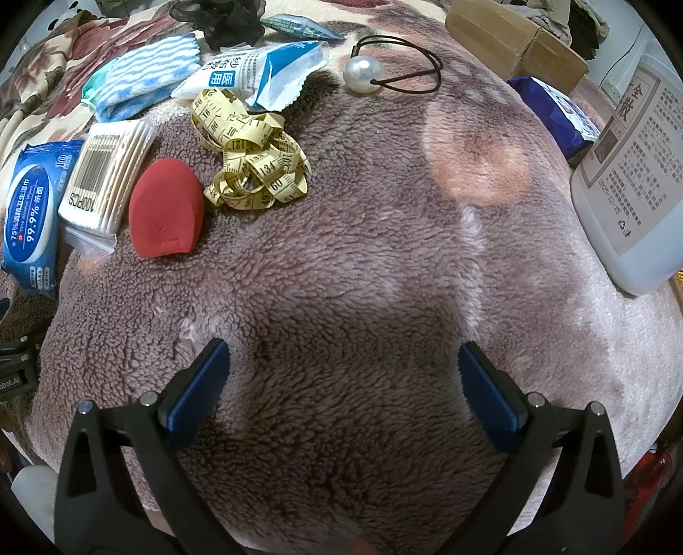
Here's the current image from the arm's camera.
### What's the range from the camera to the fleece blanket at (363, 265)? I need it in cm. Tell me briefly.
I'd say 11.3 centimetres.

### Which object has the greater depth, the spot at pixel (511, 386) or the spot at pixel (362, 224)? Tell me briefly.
The more distant is the spot at pixel (362, 224).

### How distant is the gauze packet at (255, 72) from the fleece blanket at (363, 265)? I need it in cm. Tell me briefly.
Close to 13.0 centimetres.

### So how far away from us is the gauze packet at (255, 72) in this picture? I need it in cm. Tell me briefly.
Roughly 11.7 centimetres from the viewpoint.

